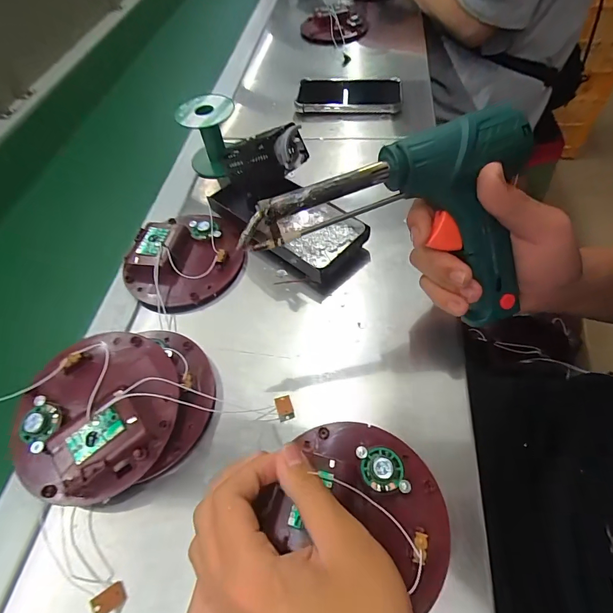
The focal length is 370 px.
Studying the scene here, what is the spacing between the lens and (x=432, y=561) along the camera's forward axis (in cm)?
22.0

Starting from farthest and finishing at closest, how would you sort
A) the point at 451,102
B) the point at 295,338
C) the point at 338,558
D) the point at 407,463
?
1. the point at 451,102
2. the point at 295,338
3. the point at 407,463
4. the point at 338,558

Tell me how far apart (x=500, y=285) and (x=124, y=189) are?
4.015 ft

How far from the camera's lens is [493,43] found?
670 millimetres

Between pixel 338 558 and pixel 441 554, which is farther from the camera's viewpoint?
pixel 441 554

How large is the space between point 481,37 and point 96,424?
81.5cm

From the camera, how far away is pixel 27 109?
639 mm

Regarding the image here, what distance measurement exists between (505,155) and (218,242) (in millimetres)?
268

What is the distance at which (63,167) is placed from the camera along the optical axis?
1.060 meters

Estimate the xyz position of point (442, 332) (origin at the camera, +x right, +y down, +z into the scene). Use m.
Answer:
(0.130, 0.025, 0.351)

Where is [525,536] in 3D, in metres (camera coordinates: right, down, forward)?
(0.188, 0.197, 0.315)

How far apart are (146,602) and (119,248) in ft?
4.143

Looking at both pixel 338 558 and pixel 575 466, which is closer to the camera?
pixel 338 558

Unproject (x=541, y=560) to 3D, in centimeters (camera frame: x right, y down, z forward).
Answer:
(19.1, 20.6, 29.9)

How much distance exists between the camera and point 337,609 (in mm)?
166

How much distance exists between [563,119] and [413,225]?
5.328ft

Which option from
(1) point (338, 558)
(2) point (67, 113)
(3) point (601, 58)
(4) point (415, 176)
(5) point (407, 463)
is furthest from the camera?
(3) point (601, 58)

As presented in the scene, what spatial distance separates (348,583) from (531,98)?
3.057 feet

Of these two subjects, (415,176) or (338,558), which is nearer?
(338,558)

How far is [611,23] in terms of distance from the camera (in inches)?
44.41

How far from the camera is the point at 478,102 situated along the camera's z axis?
752 mm

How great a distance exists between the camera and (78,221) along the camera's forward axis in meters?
1.161

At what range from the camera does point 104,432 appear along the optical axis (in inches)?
9.71
